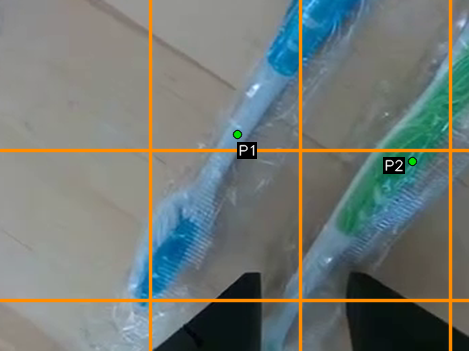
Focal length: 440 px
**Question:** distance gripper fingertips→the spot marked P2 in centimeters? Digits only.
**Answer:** 4.0

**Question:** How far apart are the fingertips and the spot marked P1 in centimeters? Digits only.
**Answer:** 4.2

